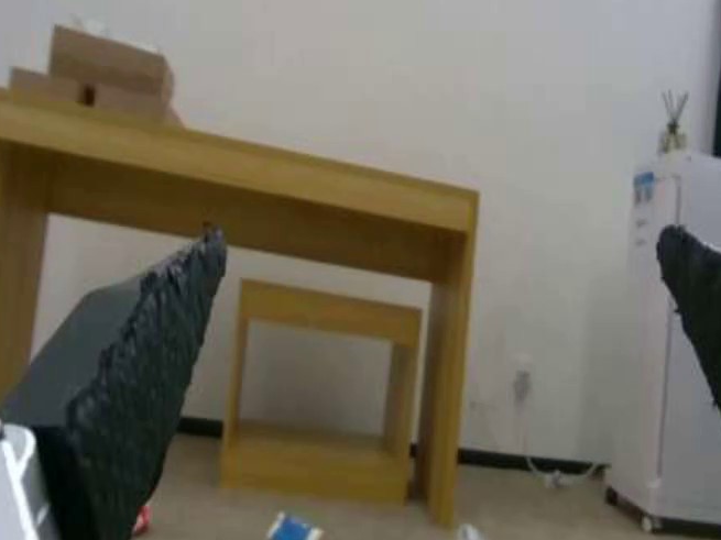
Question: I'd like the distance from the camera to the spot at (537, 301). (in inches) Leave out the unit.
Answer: 92.2

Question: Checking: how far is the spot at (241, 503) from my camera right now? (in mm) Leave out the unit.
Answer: 1568

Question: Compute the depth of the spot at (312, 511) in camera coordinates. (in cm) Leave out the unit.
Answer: 156.6

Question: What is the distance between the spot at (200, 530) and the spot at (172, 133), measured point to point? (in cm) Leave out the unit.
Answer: 80.4

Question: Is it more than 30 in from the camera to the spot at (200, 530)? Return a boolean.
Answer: True

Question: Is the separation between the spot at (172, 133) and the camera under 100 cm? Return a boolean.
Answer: False

